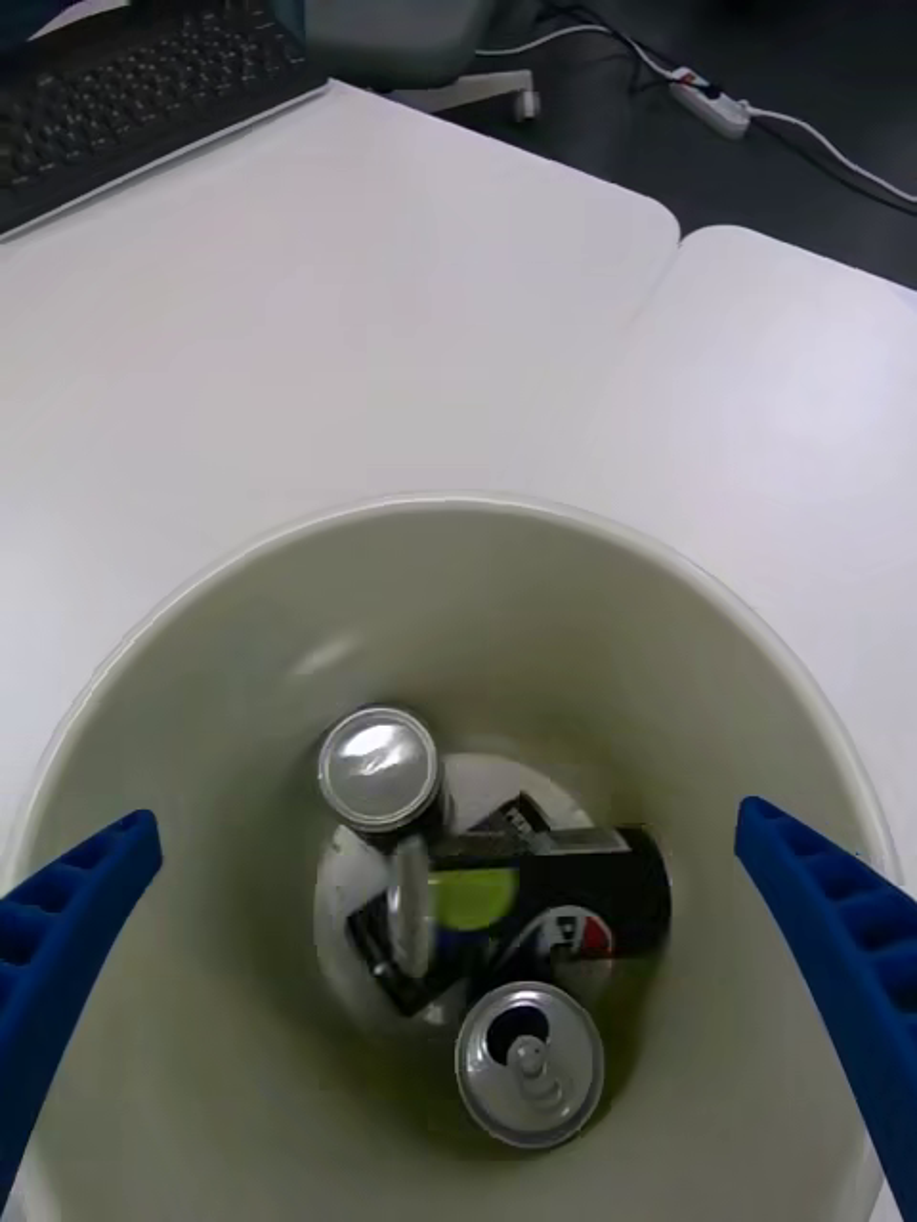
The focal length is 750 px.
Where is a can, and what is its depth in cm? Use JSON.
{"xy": [526, 1062], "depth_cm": 25.0}
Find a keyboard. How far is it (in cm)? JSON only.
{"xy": [85, 107], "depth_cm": 61.5}
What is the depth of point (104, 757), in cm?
19.9
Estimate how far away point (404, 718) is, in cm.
30.6
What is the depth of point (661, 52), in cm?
206.1
